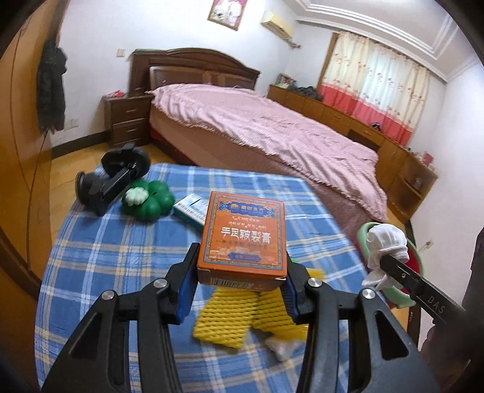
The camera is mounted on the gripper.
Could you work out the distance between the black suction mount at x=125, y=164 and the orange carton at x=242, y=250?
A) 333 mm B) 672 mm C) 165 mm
A
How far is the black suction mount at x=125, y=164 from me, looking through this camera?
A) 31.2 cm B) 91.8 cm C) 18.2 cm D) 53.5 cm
A
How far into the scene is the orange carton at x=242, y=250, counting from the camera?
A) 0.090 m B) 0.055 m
A
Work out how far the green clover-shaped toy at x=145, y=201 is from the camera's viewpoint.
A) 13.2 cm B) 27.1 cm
B
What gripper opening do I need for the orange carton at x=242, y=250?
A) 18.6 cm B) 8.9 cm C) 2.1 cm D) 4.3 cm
D
